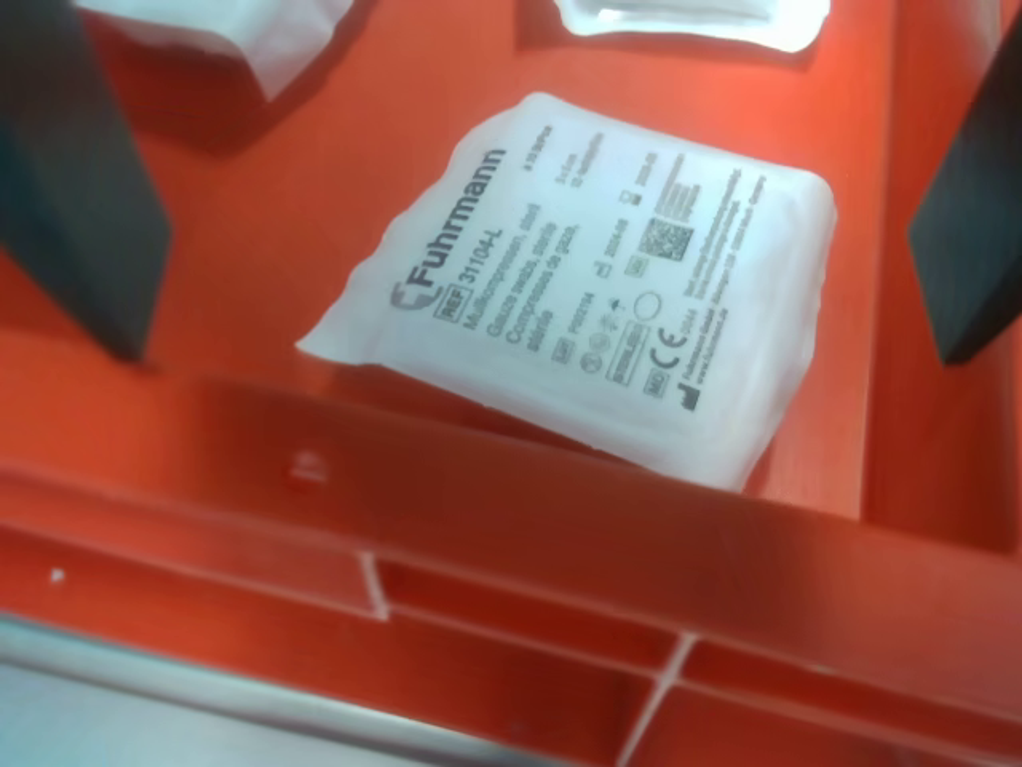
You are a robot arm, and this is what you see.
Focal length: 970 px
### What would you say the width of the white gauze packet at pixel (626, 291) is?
The real width of the white gauze packet at pixel (626, 291) is roughly 8.1 centimeters.

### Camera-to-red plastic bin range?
Seen from the camera, the red plastic bin lies at a depth of 9.8 centimeters.

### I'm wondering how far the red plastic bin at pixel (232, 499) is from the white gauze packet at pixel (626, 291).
The red plastic bin at pixel (232, 499) lies at a distance from the white gauze packet at pixel (626, 291) of about 9.3 centimeters.

